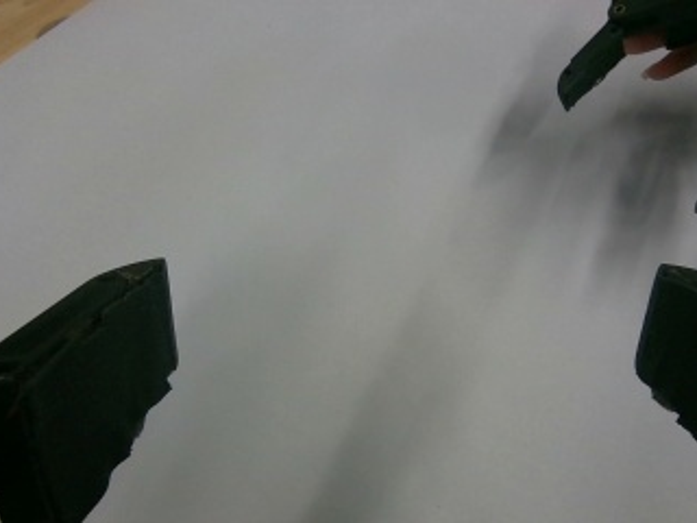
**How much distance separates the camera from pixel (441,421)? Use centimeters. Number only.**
20.7

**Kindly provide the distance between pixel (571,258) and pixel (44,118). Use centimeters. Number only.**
32.2

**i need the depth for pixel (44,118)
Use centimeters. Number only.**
29.3

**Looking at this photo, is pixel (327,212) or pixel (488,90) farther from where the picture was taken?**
pixel (488,90)

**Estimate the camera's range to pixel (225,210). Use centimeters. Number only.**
26.2

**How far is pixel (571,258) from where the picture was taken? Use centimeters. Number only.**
25.4

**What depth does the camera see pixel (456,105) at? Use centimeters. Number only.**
31.2

